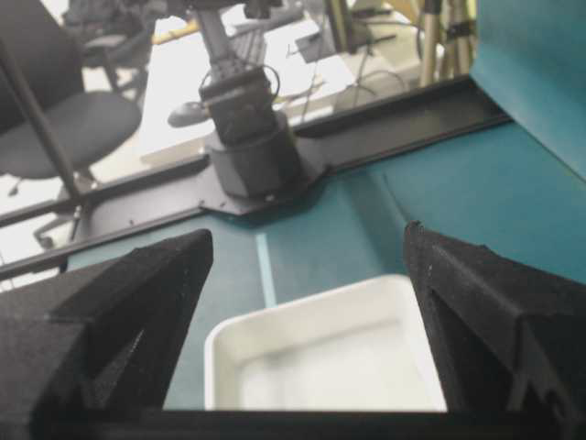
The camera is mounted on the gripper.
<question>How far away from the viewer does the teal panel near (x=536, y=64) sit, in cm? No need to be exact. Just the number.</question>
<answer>77</answer>
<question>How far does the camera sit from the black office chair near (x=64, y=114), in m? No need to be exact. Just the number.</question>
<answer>2.05</answer>
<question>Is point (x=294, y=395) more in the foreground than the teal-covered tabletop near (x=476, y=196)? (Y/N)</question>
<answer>Y.</answer>
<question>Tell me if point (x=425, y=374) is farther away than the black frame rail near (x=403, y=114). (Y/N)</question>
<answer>N.</answer>
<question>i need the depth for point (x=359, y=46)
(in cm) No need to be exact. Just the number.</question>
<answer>128</answer>
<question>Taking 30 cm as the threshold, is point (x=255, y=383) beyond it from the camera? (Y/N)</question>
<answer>Y.</answer>
